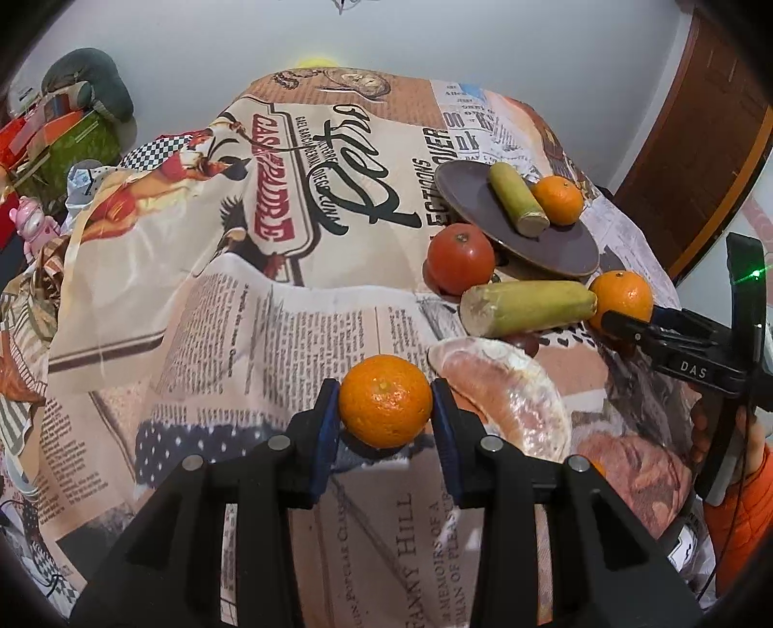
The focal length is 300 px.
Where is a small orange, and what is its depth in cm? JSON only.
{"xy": [386, 406], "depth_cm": 9.9}
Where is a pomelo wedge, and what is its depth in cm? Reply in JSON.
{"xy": [502, 391], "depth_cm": 15.2}
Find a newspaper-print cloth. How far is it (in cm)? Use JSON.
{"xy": [270, 319], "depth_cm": 17.0}
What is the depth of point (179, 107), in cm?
82.1
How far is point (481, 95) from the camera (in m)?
0.47
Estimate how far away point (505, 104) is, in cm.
46.4
